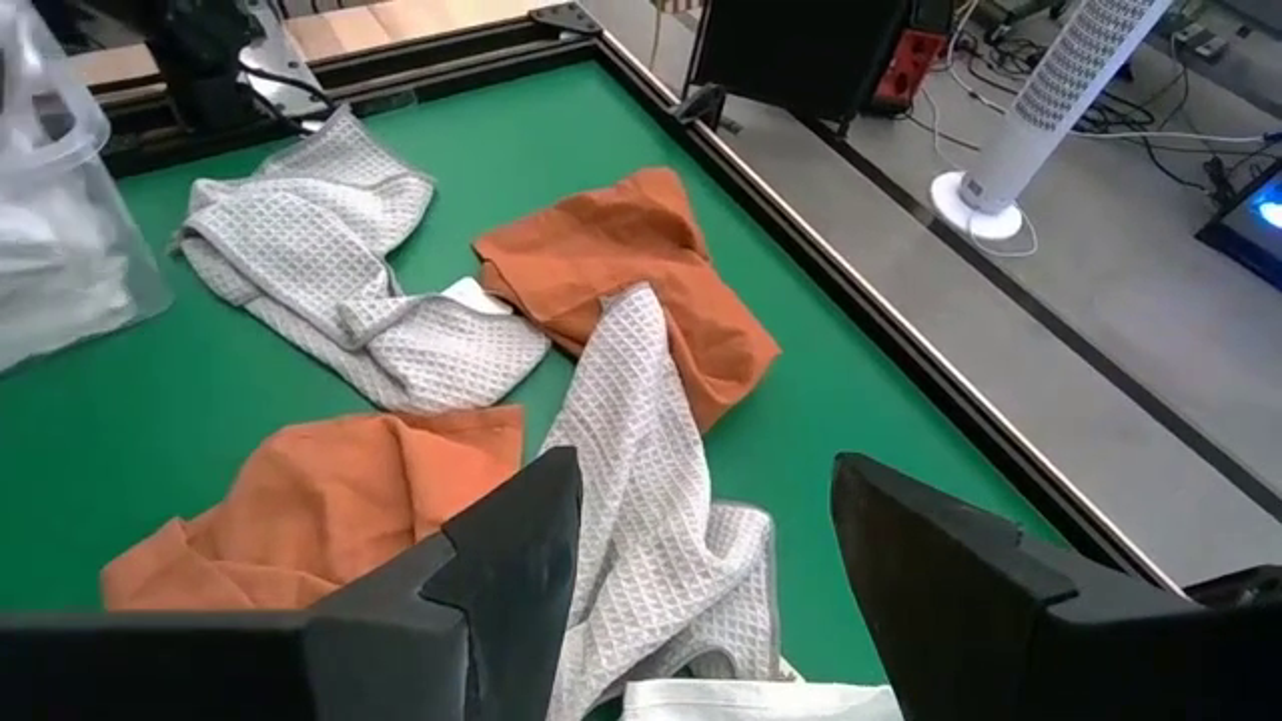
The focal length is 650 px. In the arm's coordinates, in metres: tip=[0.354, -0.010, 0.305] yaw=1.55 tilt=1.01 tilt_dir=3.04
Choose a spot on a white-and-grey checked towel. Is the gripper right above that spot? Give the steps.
White-and-grey checked towel: at (343, 271)
Going straight down, the gripper lands: below the picture
Error right in the picture ≈ -0.205 m
Error up in the picture ≈ 0.283 m
Picture right, in the arm's axes = (cos(yaw), sin(yaw)) = (cos(1.55), sin(1.55)) = (0.021, 1.000)
Picture up, in the arm's axes = (-sin(yaw), cos(yaw)) = (-1.000, 0.021)
Move = error right * picture right + error up * picture up = -0.205 * (0.021, 1.000) + 0.283 * (-1.000, 0.021) = (-0.287, -0.199) m
New position = tip + move = (0.354, -0.010) + (-0.287, -0.199) = (0.067, -0.209) m
Length of the move = sqrt((-0.287)^2 + (-0.199)^2) = 0.349 m
Lined up (within 0.02 m)? 0.349 >= 0.02, so no
